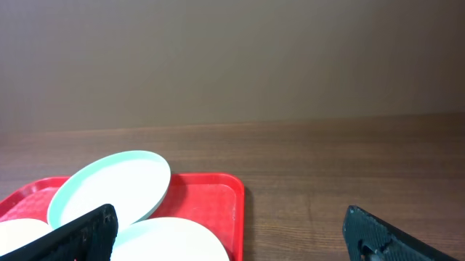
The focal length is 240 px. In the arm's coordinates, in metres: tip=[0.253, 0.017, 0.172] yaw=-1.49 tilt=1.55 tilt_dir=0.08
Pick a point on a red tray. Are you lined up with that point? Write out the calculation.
Red tray: at (204, 199)
Spot straight below the gripper: below the picture
Gap right in the picture ≈ -0.056 m
Gap up in the picture ≈ 0.210 m
Picture right, in the arm's axes = (cos(yaw), sin(yaw)) = (cos(-1.49), sin(-1.49)) = (0.081, -0.997)
Picture up, in the arm's axes = (-sin(yaw), cos(yaw)) = (0.997, 0.081)
Move = gap right · picture right + gap up · picture up = -0.056 · (0.081, -0.997) + 0.210 · (0.997, 0.081) = (0.205, 0.073) m
Target = tip + move = (0.253, 0.017) + (0.205, 0.073) = (0.458, 0.090) m
Length of the move = √(0.205² + 0.073²) = 0.218 m
Lined up (within 0.02 m)? 0.218 ≥ 0.02, so no
